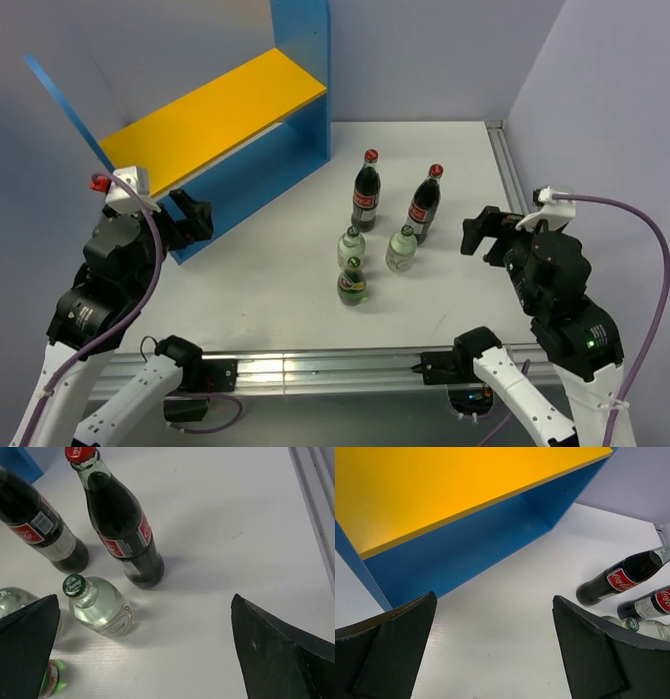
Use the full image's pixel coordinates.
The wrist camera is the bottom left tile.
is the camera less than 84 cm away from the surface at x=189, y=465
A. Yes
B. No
A

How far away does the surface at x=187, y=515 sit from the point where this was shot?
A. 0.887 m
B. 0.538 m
B

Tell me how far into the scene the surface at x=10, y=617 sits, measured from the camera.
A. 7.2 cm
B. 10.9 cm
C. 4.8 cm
B

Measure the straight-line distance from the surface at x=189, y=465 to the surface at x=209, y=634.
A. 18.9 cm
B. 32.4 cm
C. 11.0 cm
B

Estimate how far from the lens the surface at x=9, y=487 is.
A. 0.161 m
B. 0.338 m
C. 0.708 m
B

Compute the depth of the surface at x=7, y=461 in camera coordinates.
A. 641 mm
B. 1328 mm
A

